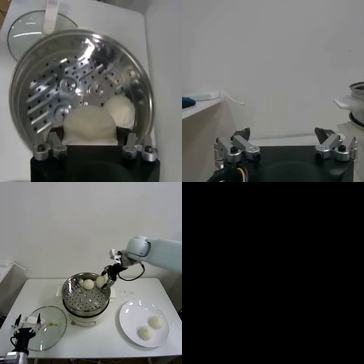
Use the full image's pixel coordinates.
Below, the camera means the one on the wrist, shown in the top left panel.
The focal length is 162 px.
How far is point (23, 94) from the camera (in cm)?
36.0
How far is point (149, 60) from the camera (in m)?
0.673
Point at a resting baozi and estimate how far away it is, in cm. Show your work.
Location: (123, 110)
Edge pixels: (112, 97), (133, 126)
Span in the image = √((133 − 112)² + (126 − 97)²) = 36 px
True span ≈ 8.0 cm
Distance = focal length × true span / span in the image = 162 × 8.0 / 36 = 36.0 cm
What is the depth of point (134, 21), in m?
0.748
